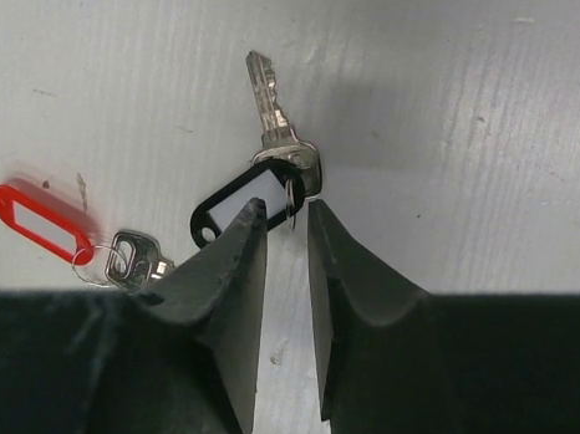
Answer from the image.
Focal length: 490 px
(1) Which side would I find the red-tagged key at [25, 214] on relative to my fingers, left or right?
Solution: left
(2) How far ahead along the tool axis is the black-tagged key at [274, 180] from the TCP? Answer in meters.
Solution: 0.019 m
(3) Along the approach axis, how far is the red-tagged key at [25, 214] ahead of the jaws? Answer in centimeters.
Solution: 2.1 cm
